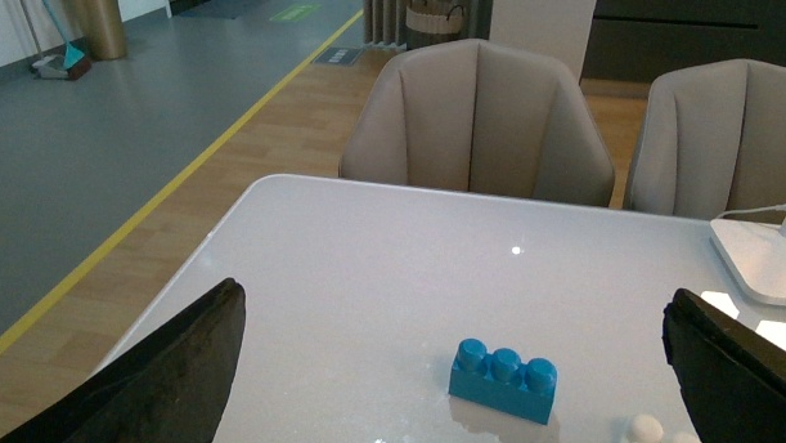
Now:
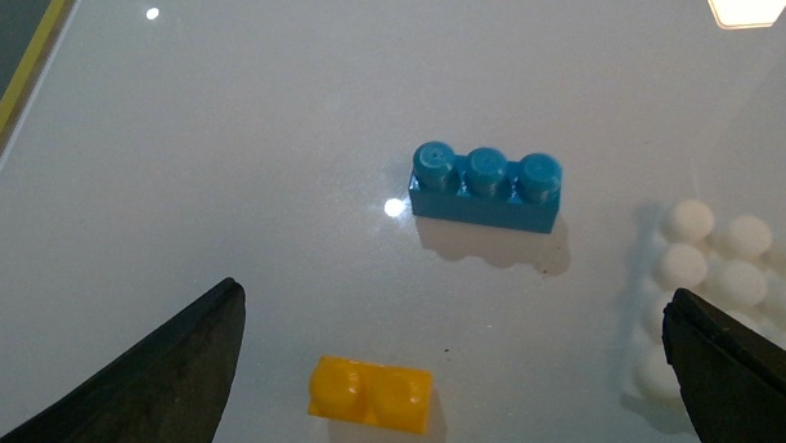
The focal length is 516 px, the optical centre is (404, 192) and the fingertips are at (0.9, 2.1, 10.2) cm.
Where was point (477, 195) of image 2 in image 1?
[498, 380]
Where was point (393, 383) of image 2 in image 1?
out of view
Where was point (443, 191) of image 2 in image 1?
[474, 374]
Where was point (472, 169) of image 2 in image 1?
[498, 359]
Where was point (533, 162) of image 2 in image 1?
[537, 362]
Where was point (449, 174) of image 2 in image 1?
[480, 362]
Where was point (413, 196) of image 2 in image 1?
[453, 376]
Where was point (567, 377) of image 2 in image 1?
out of view
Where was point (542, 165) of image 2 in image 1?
[543, 365]
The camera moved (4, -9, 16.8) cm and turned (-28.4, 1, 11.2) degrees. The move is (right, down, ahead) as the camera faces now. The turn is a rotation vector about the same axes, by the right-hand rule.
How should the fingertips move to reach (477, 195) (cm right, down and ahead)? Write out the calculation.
In image 1: (498, 380)
Lens distortion: small
Without the rotation = (498, 380) rotated by (28.4, -1, -11.2) degrees = (493, 98)
Disparity in y = 98 - 195 = -97 px
Pixels from centre = 98 - 192 = -94 px
Depth = (focal length × move down - pixels from centre × move ahead) / disparity = (516 × (-9) - (-94) × 16.8) / (-97) = (-4644 - (-1579.2)) / (-97) = -3064.8 / (-97) = 31.6 cm
Right of the camera = (x - centre x) × depth / focal length = (477 - 404) × 31.6 / 516 = 4.5 cm
Down from the camera = (y - centre y) × depth / focal length = (195 - 192) × 31.6 / 516 = 0.2 cm
From the fingertips = (right, down, depth) - fingertips = (4.5, 0.2, 31.6) - (0.9, 2.1, 10.2) = (3.6, -1.9, 21.4) cm
Would closing now pinch that exact spot? no
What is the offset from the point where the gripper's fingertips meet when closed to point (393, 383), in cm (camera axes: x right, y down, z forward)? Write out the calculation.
In image 1: out of view, so can't triangulate
Depth by eye ≈ 25.3 cm
Right of the camera = (x - centre x) × depth / focal length = (393 - 404) × 25.3 / 516 = -0.5 cm
Down from the camera = (y - centre y) × depth / focal length = (383 - 192) × 25.3 / 516 = 9.4 cm
From the fingertips = (right, down, depth) - fingertips = (-0.5, 9.4, 25.3) - (0.9, 2.1, 10.2) = (-1.4, 7.3, 15.1) cm
Would closing now pinch that exact spot? no
